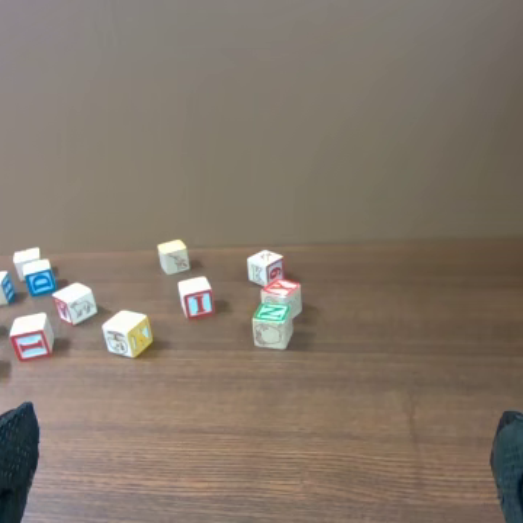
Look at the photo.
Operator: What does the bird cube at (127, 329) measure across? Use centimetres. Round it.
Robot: 4 centimetres
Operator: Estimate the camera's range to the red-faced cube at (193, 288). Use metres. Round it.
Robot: 0.48 metres
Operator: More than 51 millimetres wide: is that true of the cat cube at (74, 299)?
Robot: Nope
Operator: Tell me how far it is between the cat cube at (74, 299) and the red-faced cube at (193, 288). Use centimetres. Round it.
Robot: 12 centimetres
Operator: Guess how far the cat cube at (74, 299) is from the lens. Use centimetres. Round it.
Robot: 48 centimetres
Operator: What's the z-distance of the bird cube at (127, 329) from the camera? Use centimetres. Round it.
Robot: 42 centimetres
